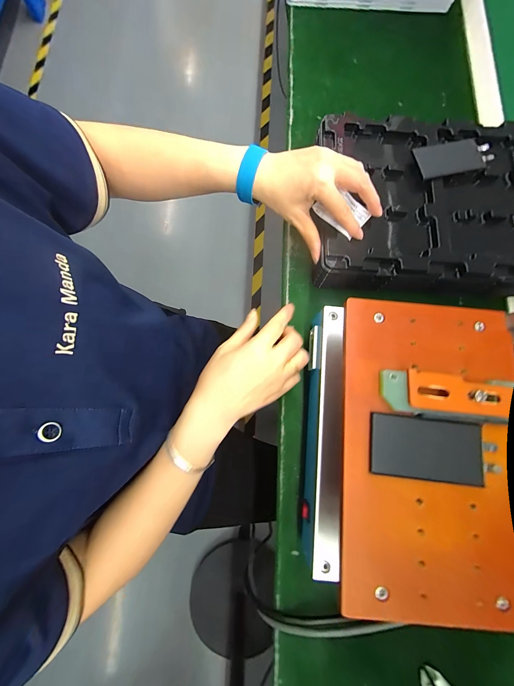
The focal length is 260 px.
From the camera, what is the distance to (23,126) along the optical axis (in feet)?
0.680

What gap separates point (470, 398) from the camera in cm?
19.7

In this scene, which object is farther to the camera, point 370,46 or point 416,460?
point 370,46

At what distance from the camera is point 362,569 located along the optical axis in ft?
0.601

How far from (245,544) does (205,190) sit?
1.132m

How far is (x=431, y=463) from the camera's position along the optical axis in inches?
7.68

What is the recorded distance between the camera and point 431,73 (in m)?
0.413

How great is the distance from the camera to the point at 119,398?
0.655 ft

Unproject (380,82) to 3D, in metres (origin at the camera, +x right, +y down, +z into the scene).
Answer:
(0.198, -0.420, 0.420)

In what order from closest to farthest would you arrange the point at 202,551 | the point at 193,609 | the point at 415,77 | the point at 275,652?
the point at 275,652, the point at 415,77, the point at 193,609, the point at 202,551

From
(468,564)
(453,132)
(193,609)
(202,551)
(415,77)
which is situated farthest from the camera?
(202,551)

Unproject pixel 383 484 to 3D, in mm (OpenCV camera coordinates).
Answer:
(94, 105, 194)

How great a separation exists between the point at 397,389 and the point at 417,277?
0.556ft

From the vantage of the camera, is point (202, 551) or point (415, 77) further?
point (202, 551)

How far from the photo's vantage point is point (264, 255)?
1219 millimetres

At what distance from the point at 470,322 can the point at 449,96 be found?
1.445 ft

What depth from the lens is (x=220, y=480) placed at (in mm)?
489

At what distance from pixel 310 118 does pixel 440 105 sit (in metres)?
0.209

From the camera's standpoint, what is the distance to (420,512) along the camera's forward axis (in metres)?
0.192

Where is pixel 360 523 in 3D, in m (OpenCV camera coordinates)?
(0.075, 0.131, 0.189)

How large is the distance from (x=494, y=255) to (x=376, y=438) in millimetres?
273

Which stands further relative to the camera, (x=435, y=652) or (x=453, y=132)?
(x=453, y=132)

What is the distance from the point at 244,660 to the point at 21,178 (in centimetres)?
122.6
